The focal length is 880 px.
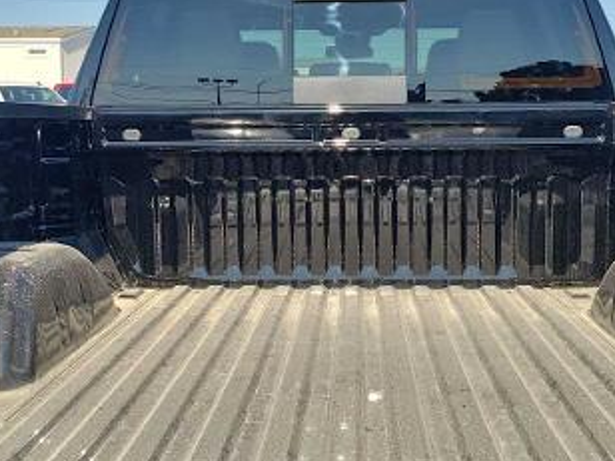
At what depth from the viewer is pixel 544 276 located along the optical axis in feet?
11.9

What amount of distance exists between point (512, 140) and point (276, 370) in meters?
1.38

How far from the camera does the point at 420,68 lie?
370 cm

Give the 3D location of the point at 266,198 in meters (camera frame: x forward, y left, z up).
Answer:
(3.65, 0.17, 0.13)

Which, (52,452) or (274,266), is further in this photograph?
(274,266)

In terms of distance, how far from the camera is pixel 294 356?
294 cm

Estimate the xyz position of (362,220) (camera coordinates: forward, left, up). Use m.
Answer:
(3.68, -0.23, 0.04)

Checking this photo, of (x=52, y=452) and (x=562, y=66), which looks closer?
(x=52, y=452)

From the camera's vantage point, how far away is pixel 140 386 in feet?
8.89

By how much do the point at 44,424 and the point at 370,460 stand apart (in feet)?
2.93

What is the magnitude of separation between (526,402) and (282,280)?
4.72 ft

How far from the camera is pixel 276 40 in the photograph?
3809mm

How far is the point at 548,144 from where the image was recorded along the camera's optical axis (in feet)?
11.3

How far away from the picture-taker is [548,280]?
11.9 ft

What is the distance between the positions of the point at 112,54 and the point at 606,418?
252 cm

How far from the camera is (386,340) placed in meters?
3.08

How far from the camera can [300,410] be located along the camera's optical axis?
252cm

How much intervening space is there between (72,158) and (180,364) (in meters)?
1.13

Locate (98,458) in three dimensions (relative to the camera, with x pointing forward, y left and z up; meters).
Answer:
(2.22, 0.52, -0.57)

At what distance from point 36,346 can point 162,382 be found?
40 cm

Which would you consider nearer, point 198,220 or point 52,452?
point 52,452
